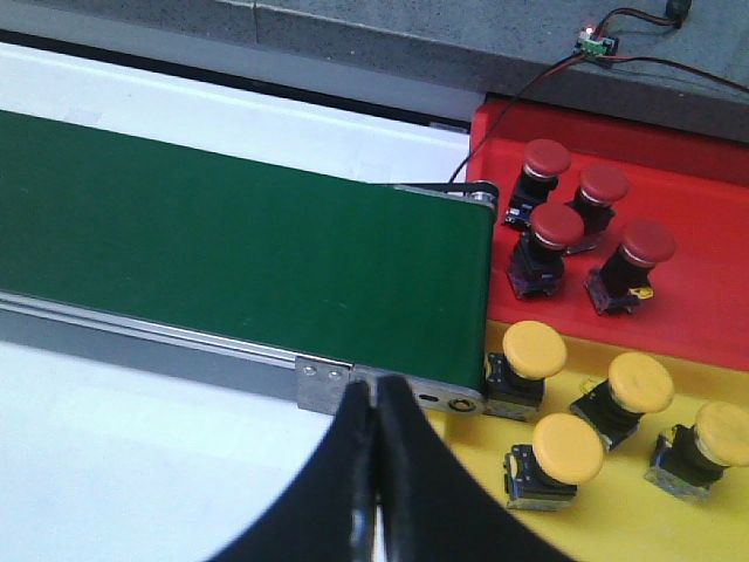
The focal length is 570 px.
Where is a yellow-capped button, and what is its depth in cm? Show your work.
Position in the image: (640, 383)
Opposite edges: (609, 382), (672, 382)
Size in the image = 672 - 609 = 63 px
True size ≈ 3.7 cm
Distance = focal length * true size / size in the image = 570 * 3.7 / 63 = 33.5 cm
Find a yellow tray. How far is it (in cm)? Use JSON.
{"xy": [620, 518], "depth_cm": 36.7}
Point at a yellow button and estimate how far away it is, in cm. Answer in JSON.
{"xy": [568, 450], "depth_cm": 31.0}
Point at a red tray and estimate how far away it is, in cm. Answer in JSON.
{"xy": [695, 319], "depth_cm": 46.2}
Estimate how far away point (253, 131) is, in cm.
55.3
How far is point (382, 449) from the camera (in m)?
0.089
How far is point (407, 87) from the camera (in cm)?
55.7
